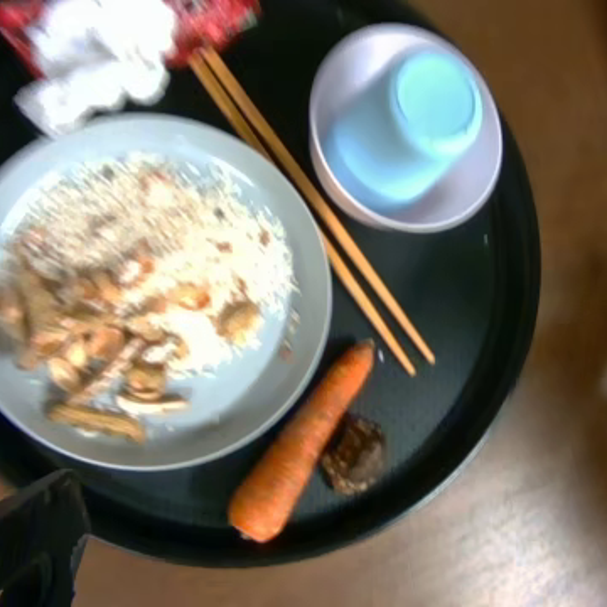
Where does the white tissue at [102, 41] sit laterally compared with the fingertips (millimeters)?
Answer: left by 132 mm
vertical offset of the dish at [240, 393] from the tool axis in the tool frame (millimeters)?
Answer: down by 111 mm
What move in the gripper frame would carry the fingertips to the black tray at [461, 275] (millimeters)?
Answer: right by 72 mm, down by 75 mm and forward by 274 mm
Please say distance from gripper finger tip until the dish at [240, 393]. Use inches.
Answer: 9.0 in
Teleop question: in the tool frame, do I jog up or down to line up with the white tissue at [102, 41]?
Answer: up
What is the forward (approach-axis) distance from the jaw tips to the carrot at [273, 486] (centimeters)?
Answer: 14.5 cm
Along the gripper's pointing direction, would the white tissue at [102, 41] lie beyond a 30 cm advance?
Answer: no
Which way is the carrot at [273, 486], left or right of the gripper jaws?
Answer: left
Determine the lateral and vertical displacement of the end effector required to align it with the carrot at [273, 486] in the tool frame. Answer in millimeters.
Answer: left by 42 mm and down by 140 mm
